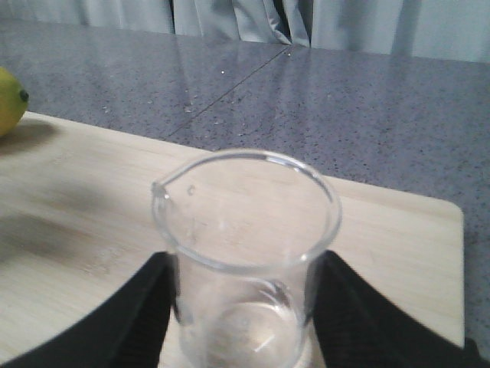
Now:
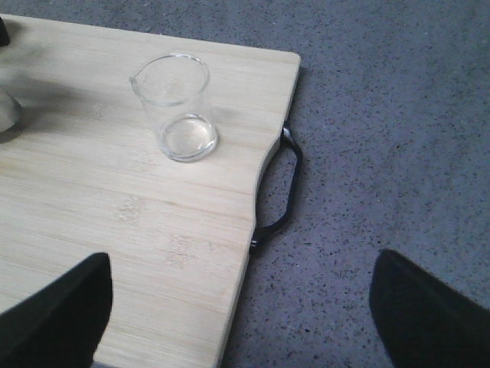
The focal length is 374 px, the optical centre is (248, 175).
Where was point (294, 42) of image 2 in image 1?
[431, 185]
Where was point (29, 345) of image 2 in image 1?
on the gripper
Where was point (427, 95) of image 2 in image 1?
out of view
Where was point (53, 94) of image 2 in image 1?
[49, 223]
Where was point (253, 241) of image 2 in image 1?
out of view
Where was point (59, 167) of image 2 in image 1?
out of view
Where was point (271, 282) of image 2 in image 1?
out of view
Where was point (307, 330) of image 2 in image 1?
out of view
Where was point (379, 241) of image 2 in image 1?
out of view
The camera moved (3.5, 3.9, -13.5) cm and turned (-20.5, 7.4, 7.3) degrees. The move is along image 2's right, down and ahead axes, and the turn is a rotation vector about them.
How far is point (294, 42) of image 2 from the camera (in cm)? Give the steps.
Match in image 1: (431, 185)
Lens distortion: small
With the camera's turn undone = (431, 185) rotated by (20.5, -7.4, -7.3) degrees = (375, 29)
Shift in x = 375 - 294 = 81 px
Pixels from centre = 375 - 248 = 127 px
Depth = (focal length × move right - pixels from centre × move ahead) / shift = (374 × 3.5 - 127 × (-13.5)) / 81 = (1309 - (-1714.5)) / 81 = 3023.5 / 81 = 37.3 cm
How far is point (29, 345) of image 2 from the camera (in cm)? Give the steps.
Match in image 1: it moves with the camera, so can't triangulate
Depth by eye ≈ 6.7 cm
